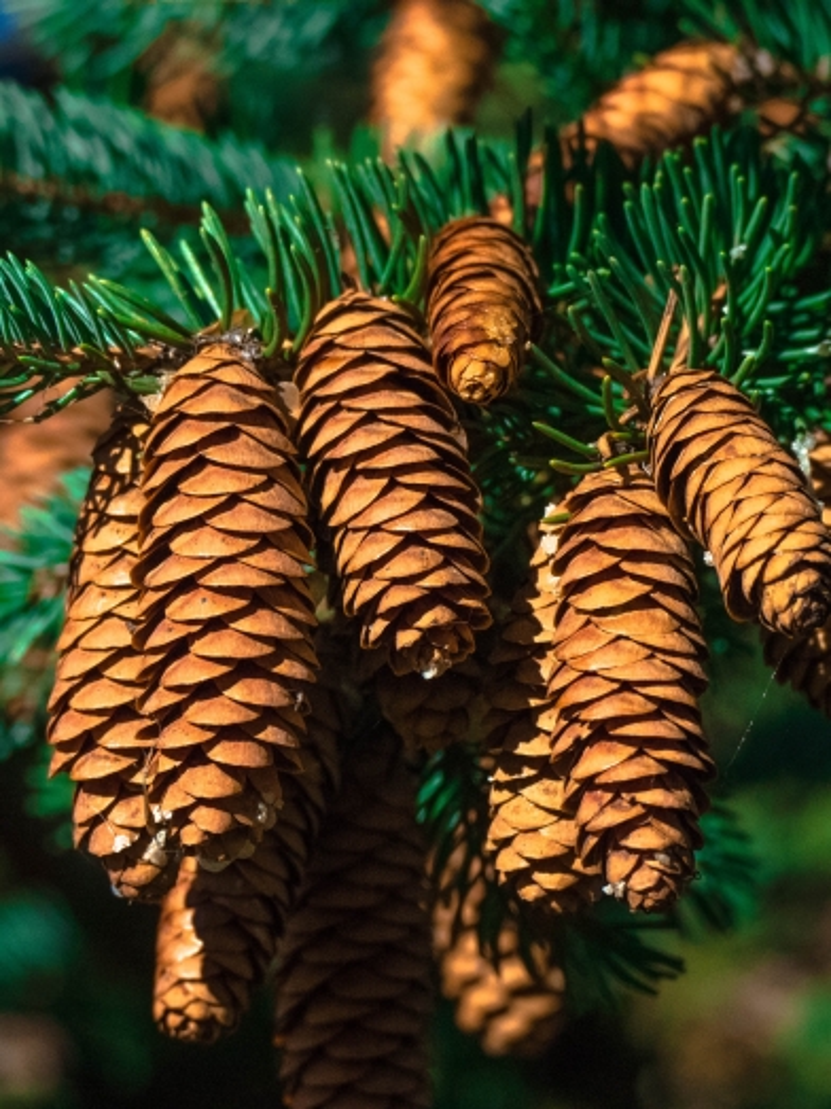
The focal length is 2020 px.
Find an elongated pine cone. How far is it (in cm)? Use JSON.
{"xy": [223, 605], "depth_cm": 31.8}
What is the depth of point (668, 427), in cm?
32.8
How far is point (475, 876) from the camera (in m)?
0.418
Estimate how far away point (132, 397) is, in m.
0.357
